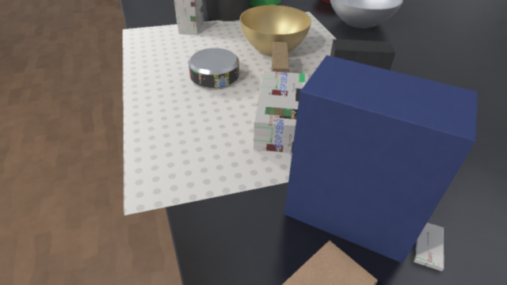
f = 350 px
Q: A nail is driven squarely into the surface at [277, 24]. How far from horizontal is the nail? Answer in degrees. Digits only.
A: 32
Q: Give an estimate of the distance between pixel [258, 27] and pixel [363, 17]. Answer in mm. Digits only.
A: 215
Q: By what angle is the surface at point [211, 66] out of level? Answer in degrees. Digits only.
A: 1
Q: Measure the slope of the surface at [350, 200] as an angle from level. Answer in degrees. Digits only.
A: 90
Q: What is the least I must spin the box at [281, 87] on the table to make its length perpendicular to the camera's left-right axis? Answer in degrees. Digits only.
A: 6
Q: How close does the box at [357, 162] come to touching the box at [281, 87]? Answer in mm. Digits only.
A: 37
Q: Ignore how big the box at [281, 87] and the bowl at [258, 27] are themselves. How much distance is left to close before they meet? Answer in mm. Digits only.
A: 103
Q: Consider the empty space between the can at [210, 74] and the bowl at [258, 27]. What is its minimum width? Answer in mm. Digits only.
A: 47
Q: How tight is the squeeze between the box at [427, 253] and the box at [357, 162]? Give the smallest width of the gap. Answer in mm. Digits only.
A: 5
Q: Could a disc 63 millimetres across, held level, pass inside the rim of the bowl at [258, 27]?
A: yes
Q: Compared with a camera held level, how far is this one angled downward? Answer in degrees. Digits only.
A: 42
